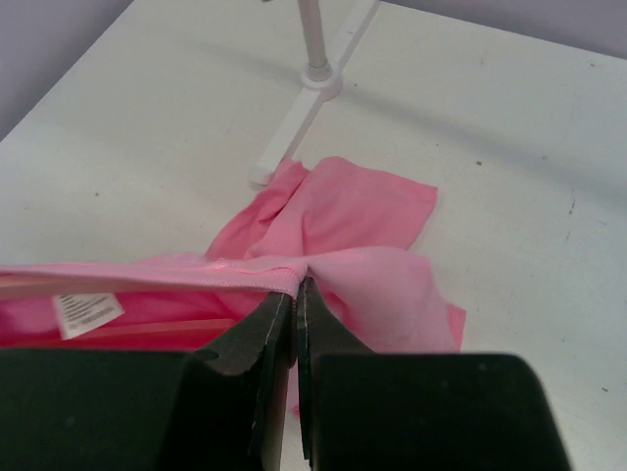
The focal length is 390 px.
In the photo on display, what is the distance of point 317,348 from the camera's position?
3.18 inches

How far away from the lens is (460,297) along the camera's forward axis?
40.9cm

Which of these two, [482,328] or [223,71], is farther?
[223,71]

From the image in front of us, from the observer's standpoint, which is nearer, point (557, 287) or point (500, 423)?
point (500, 423)

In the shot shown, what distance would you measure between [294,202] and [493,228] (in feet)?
0.752

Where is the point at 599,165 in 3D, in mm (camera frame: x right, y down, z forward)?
(328, -87, 436)

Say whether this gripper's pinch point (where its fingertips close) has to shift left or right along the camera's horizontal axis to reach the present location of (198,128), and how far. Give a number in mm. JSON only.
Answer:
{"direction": "left", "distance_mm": 167}

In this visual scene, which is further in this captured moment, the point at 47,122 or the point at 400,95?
the point at 47,122

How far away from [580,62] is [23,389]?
2.098ft

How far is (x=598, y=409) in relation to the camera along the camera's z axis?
1.134 feet

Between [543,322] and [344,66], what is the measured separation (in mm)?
429

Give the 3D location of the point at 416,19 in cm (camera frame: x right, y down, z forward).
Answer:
(15.6, -33.6, 57.6)

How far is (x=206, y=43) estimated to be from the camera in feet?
2.120

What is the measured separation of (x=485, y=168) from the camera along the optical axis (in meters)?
0.461

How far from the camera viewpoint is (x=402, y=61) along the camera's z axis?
55.0 centimetres

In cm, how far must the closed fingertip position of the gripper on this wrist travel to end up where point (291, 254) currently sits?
28.2

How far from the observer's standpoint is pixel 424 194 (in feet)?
1.487

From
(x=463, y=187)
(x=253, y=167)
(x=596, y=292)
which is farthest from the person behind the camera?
(x=253, y=167)

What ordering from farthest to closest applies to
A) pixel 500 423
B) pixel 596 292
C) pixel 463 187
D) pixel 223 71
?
pixel 223 71 → pixel 463 187 → pixel 596 292 → pixel 500 423

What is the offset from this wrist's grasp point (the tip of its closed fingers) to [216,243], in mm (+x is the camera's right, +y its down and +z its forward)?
(-113, -13, 319)

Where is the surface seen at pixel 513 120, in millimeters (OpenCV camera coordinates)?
(252, -152, 479)

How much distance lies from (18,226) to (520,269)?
0.687 meters

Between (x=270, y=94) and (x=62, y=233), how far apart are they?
364 mm

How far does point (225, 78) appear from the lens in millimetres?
604

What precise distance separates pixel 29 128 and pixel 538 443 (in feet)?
2.711

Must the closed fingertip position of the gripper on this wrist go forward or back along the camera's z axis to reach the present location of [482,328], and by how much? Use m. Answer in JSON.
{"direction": "forward", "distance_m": 0.244}

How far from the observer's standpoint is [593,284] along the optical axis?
389mm
